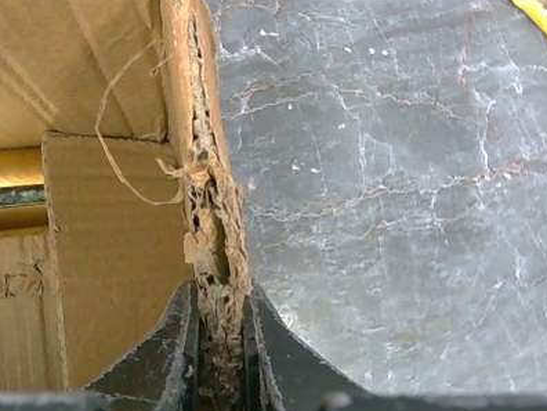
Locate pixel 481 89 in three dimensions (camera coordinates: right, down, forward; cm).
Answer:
(11.5, -6.4, 31.3)

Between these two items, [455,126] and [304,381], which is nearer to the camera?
[304,381]

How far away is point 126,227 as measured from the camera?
0.236 m

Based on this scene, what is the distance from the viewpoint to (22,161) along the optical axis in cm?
24.2

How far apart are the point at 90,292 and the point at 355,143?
0.160 meters

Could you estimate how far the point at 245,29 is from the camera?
0.296m

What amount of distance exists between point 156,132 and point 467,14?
192mm

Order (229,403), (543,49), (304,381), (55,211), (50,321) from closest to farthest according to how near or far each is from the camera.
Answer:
(304,381) → (229,403) → (55,211) → (50,321) → (543,49)

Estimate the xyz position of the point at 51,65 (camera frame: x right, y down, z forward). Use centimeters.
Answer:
(-7.5, -4.7, 17.8)

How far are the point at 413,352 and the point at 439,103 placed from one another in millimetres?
138

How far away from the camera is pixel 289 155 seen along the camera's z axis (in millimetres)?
295

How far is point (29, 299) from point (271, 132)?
0.155m

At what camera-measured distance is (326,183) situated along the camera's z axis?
11.68 inches

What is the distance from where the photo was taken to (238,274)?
125mm

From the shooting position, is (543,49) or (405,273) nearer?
(405,273)

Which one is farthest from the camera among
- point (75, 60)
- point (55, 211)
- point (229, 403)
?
point (55, 211)

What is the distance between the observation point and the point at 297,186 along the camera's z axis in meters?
0.294

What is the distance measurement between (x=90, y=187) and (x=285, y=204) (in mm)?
105

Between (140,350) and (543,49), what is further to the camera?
(543,49)

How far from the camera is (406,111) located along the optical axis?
0.306 meters

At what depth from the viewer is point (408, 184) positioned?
30.3cm

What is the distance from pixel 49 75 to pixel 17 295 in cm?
13.7

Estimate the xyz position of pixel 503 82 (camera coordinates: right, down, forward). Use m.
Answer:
(0.128, -0.068, 0.315)
